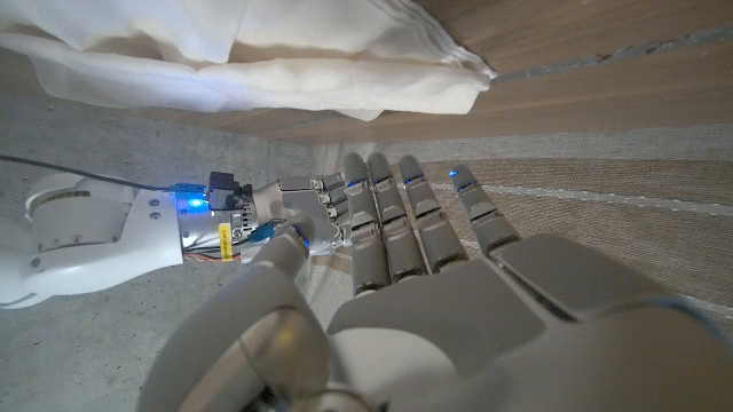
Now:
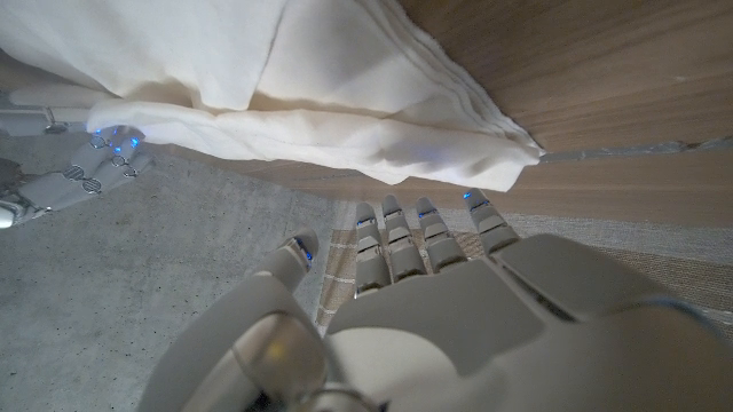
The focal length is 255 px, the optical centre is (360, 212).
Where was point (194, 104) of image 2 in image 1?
[167, 58]
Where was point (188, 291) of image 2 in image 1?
hidden
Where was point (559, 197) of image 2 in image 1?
[517, 116]
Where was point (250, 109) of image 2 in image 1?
[230, 61]
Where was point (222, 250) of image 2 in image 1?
hidden
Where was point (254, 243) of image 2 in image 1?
hidden
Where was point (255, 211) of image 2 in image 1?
[235, 166]
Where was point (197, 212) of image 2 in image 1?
[176, 173]
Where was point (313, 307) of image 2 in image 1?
hidden
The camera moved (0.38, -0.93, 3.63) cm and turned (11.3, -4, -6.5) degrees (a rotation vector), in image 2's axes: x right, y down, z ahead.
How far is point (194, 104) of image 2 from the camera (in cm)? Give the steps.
In image 1: (167, 58)
Lens distortion: small, but non-square pixels can throw off triangulation
Depth ≈ 20.0 cm
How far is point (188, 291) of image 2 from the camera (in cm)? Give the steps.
In image 1: hidden, so can't triangulate
Depth ≈ 74.2 cm
